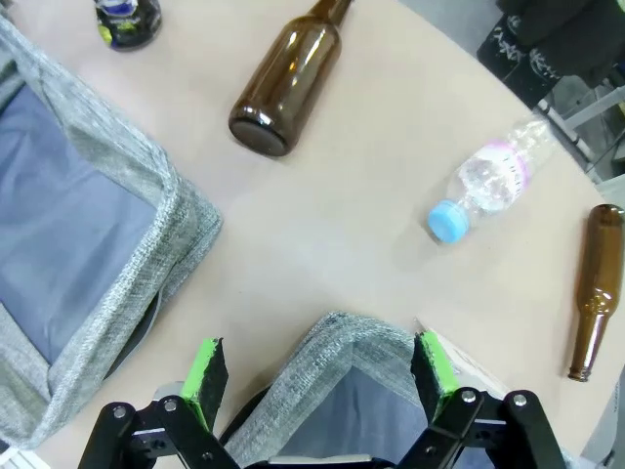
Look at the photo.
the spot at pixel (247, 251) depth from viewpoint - 262 mm
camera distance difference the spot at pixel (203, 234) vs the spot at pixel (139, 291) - 83 mm
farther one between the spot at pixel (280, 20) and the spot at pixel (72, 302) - The spot at pixel (280, 20)
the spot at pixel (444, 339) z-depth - 276 mm
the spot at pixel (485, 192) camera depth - 256 mm
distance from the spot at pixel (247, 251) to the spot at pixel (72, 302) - 149 mm
